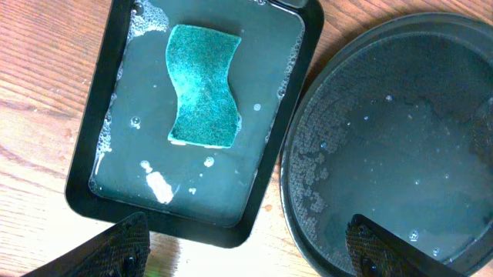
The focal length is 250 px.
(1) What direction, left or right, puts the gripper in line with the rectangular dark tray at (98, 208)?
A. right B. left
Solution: B. left
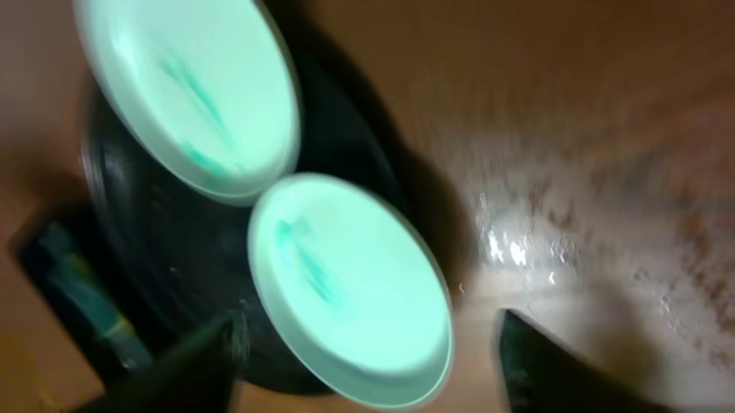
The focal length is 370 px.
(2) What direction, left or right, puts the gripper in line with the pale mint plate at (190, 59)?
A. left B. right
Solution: A. left
